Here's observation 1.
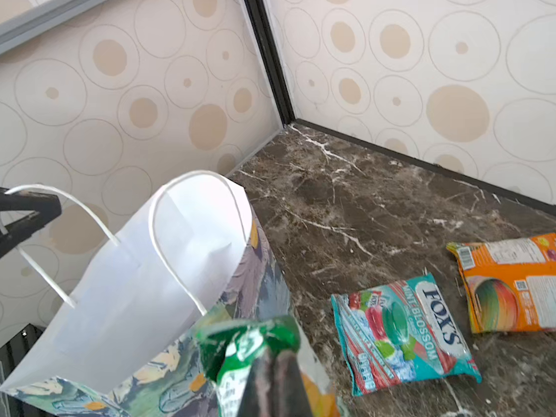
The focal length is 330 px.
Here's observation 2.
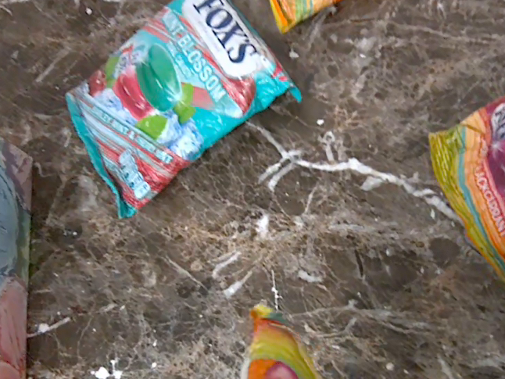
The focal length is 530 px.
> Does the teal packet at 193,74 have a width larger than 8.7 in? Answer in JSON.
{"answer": false}
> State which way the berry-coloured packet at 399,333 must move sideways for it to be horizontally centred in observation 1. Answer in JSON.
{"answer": "left"}
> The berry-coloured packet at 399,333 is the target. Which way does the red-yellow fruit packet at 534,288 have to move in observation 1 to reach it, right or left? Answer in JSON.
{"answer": "left"}
